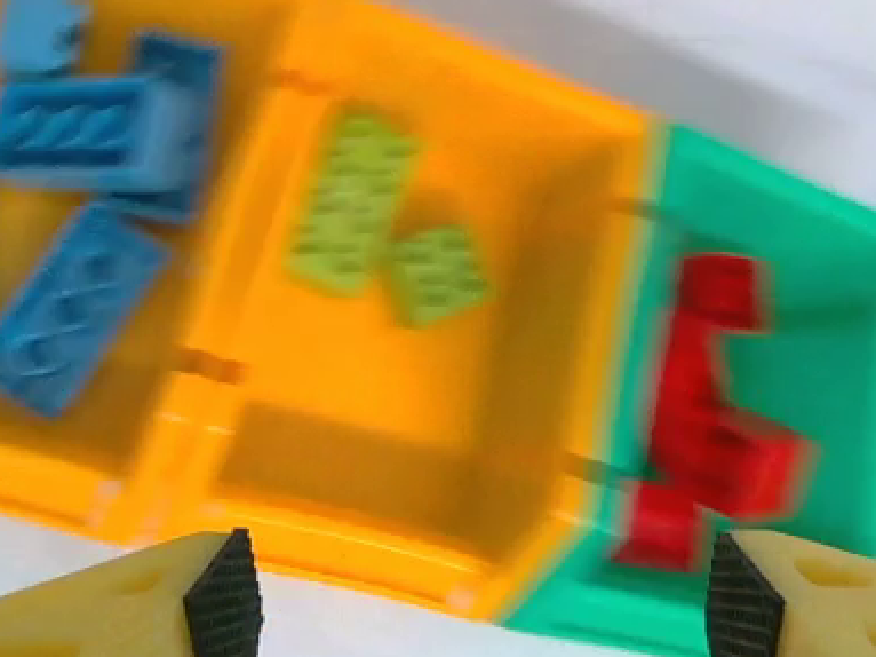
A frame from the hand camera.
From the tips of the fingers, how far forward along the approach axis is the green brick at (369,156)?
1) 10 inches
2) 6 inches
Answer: 1
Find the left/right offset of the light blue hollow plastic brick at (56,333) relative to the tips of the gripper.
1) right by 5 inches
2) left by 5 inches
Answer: 2
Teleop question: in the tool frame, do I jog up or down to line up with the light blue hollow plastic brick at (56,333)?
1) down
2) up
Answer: 1
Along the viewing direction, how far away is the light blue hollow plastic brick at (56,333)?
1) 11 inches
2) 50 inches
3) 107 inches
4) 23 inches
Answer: 1
